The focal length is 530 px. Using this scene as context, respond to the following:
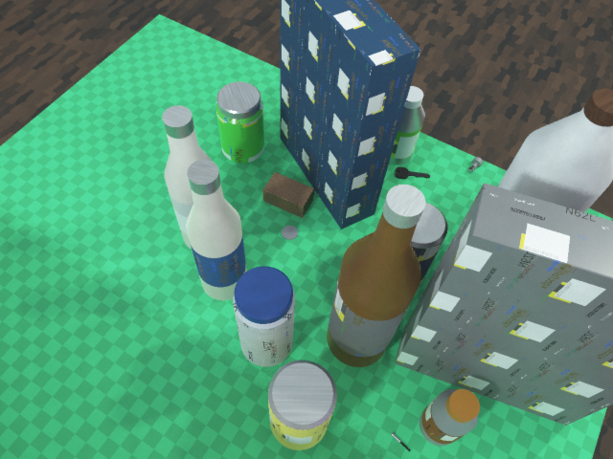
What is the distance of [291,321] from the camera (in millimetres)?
557

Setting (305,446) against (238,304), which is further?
(305,446)

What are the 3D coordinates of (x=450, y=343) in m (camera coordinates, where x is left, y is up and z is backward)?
(-0.148, -0.117, -0.546)

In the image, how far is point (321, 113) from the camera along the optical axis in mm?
644

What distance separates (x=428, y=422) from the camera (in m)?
0.57

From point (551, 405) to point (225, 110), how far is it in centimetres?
53.0

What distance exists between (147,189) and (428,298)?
17.55 inches

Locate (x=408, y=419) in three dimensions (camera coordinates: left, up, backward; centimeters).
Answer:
(-11.8, -21.9, -61.3)

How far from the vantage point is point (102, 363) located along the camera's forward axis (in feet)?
2.07

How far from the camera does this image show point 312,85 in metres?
0.63

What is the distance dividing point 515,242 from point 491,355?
0.638 ft

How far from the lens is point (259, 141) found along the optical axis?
0.77 metres

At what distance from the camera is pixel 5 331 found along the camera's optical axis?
64.6cm

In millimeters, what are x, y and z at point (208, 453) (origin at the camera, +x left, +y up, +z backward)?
(109, -248, -584)

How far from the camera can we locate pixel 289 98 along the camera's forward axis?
0.72m

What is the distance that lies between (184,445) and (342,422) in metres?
0.18

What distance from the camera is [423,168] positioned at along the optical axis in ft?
2.65

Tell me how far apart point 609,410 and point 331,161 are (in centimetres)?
113.8

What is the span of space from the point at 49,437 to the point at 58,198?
0.33 m

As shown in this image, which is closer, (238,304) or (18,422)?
(238,304)
